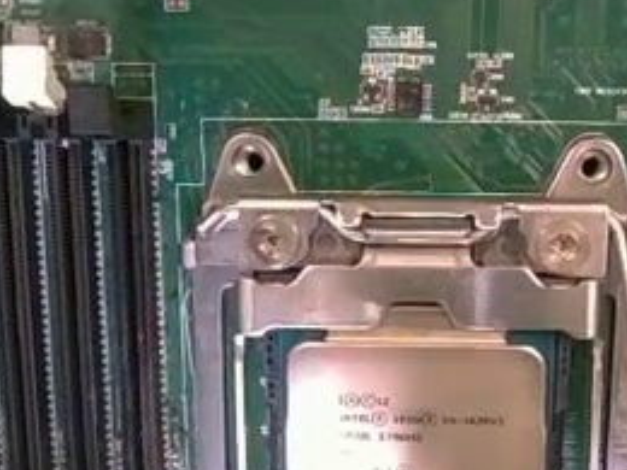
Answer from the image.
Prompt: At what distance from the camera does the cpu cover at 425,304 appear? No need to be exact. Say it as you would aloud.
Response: One hundred fifty-one millimetres.

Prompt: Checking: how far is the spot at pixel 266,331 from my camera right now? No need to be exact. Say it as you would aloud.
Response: One hundred fifty-five millimetres.

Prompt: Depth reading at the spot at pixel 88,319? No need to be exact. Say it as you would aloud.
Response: One hundred sixty-one millimetres.

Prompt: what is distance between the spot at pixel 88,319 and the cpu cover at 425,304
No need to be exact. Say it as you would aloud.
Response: Fifty-six millimetres.

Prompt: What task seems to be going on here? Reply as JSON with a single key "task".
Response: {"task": "working on or inspecting a computer motherboard"}

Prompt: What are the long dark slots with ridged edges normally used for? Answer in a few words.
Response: Holding memory (RAM) modules

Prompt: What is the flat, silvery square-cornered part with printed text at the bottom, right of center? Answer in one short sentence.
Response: It is a computer processor with a metal lid.

